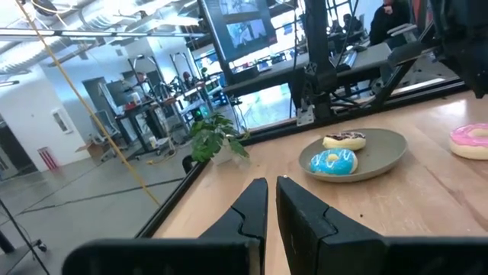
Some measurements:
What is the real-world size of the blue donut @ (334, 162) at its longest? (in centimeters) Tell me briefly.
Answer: Roughly 8.7 centimetres.
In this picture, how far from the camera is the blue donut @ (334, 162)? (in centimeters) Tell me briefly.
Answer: Estimated at 44.0 centimetres.
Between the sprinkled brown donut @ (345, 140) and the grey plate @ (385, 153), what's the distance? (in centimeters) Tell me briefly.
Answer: It's about 7.4 centimetres.
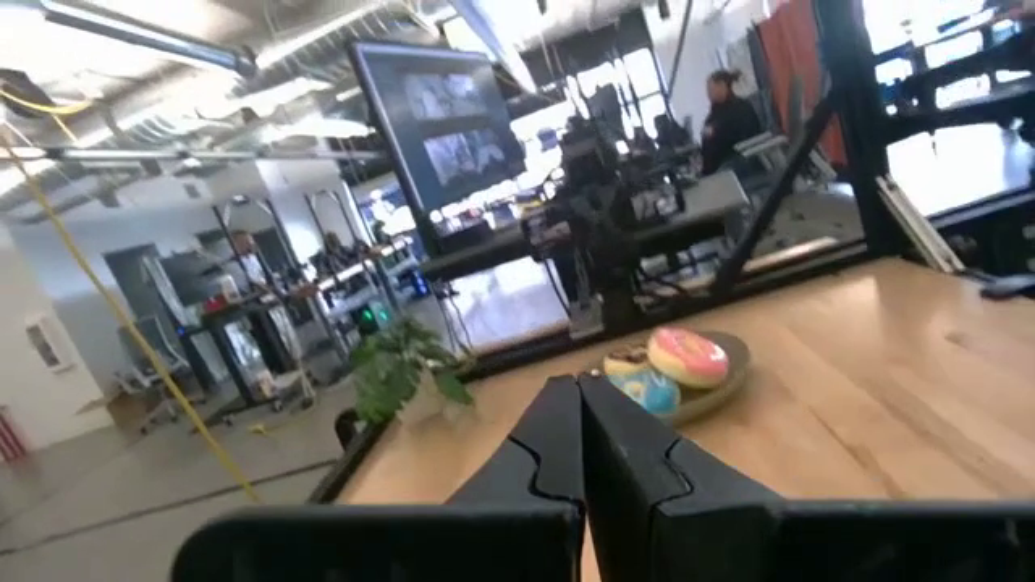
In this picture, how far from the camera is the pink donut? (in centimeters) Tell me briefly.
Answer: Estimated at 51.2 centimetres.
